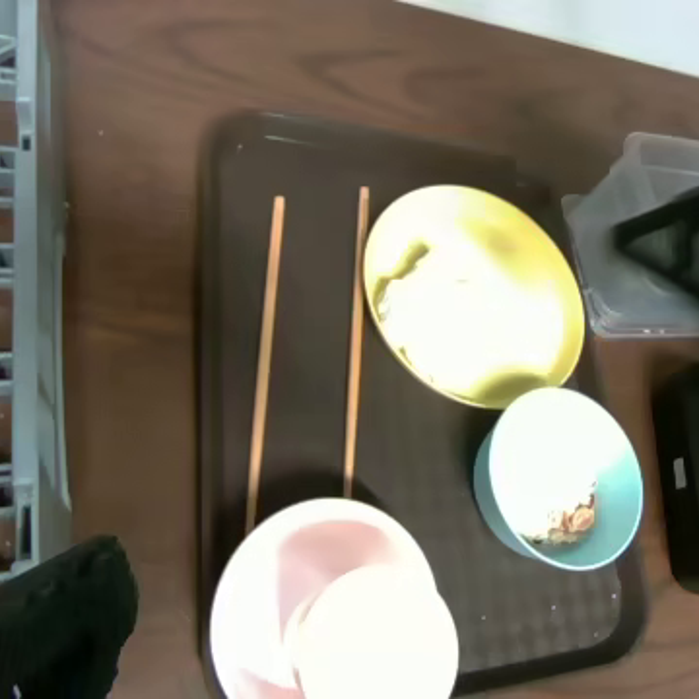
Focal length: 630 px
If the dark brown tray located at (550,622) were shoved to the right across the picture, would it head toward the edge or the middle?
the edge

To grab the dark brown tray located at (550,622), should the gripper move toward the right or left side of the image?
right

